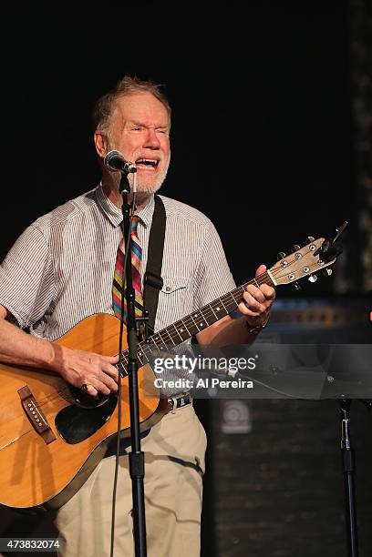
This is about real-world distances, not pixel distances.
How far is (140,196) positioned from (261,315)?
0.98 meters

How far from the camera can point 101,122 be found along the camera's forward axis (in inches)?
295

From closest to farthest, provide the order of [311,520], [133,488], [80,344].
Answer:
1. [133,488]
2. [80,344]
3. [311,520]

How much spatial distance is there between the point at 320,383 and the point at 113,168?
3.78 ft

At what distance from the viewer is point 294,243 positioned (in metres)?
10.3

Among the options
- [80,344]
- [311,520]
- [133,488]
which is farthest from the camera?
[311,520]

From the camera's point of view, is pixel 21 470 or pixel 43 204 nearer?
pixel 21 470

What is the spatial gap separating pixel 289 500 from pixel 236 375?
2721 mm

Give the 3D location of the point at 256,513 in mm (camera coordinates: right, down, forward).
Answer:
(378, 1259, 8883)

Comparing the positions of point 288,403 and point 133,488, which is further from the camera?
point 288,403

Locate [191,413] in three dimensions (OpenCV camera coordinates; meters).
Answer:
(0.02, 0.56, 6.93)

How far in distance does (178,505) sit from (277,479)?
7.47 ft

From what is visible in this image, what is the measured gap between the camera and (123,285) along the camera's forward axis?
19.3 feet

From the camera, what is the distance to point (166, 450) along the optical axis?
6.73 metres

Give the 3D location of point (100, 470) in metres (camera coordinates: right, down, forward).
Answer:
(-0.33, 0.75, 6.50)

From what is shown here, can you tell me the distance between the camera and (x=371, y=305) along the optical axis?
364 inches

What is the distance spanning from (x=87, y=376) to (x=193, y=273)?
1.01 metres

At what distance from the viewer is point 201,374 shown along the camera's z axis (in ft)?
20.7

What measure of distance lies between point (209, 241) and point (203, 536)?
2.15 meters

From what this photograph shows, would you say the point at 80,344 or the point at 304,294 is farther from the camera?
the point at 304,294

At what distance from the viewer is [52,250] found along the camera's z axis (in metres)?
7.07

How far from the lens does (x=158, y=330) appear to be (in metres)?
6.87

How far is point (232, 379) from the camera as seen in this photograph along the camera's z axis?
6.31 meters
